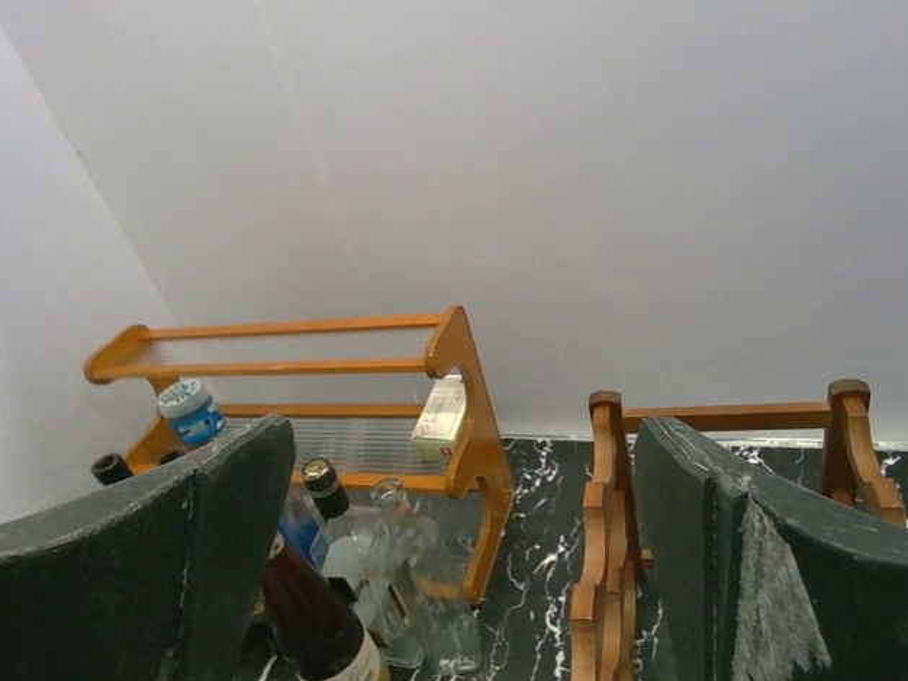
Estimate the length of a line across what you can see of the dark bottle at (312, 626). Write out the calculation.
True size: about 6.4 cm
Edges: (283, 646), (345, 605)
Size in the image = sqrt((345 - 283)^2 + (646 - 605)^2) = 74 px
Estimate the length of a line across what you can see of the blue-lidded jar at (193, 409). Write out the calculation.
True size: about 6.1 cm
Edges: (172, 426), (210, 397)
Size in the image = sqrt((210 - 172)^2 + (426 - 397)^2) = 48 px
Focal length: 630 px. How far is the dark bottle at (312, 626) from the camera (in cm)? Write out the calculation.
Depth = focal length * true size / size in the image = 630 * 6.4 / 74 = 54.5 cm
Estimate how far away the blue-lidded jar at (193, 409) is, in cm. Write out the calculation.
Depth = focal length * true size / size in the image = 630 * 6.1 / 48 = 80.1 cm
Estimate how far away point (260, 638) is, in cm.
75.3
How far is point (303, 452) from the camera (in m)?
0.806
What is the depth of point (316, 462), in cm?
56.4
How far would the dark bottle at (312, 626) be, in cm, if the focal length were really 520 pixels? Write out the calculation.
Depth = focal length * true size / size in the image = 520 * 6.4 / 74 = 45.0 cm
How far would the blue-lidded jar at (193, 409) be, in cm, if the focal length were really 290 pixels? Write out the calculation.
Depth = focal length * true size / size in the image = 290 * 6.1 / 48 = 36.9 cm
